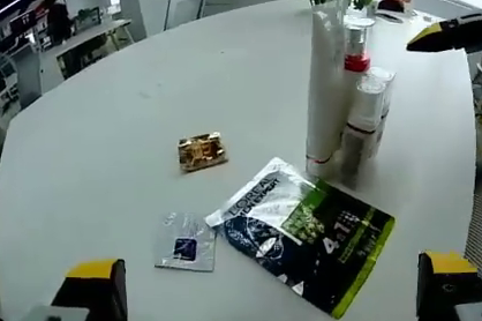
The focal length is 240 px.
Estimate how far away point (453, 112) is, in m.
0.364
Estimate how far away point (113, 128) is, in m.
0.380
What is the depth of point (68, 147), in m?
0.349
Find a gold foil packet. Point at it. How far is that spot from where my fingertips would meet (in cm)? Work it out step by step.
Where the fingertips would meet: at (266, 241), depth ~ 12.4 cm
Gold foil packet: at (200, 152), depth ~ 31.6 cm
Ahead = object depth - fingertip depth = 31.6 - 12.4 = 19.2 cm
Right of the fingertips ~ -9.2 cm
Down from the fingertips ~ -4.3 cm
Total distance = sqrt(ahead**2 + right**2 + down**2) = sqrt(19.2**2 + (-9.2)**2 + (-4.3)**2) = 21.7 cm
